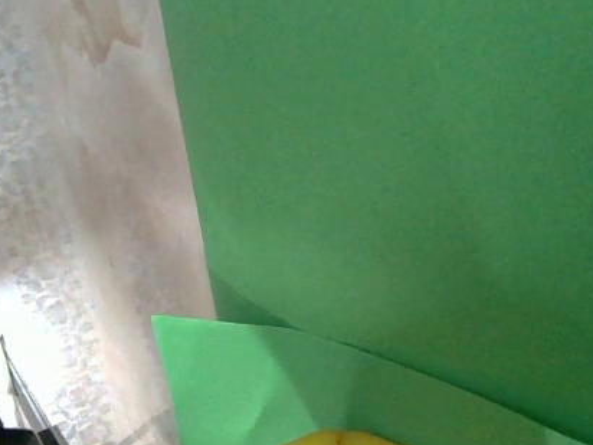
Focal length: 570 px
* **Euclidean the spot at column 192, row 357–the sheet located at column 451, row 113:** 85 mm
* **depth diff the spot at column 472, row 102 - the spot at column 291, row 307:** -41 mm
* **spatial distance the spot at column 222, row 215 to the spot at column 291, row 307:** 26 mm
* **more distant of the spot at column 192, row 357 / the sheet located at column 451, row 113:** the spot at column 192, row 357
